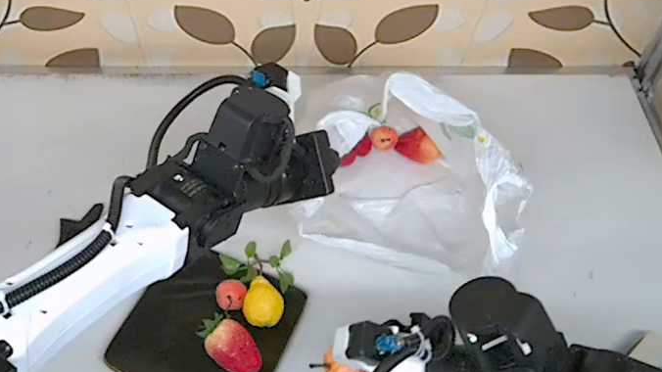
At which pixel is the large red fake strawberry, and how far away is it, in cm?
(233, 348), 86.7 cm
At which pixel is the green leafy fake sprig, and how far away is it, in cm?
(249, 267), 96.3 cm
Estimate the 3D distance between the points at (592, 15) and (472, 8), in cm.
20.1
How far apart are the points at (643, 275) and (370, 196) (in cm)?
38.5
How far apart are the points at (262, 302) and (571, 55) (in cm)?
72.3
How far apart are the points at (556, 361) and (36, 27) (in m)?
0.951
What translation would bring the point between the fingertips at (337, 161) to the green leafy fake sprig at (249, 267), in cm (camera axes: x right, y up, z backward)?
-10.3, -14.6, -13.9
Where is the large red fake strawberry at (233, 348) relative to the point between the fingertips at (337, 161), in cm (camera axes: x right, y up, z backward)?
-12.0, -22.7, -4.3
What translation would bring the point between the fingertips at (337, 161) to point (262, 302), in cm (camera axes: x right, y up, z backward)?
-8.5, -17.9, -7.8
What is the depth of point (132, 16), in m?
1.184
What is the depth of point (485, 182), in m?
0.773
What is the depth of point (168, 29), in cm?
120.2
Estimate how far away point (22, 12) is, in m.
1.182
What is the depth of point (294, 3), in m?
1.162
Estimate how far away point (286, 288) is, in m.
0.950
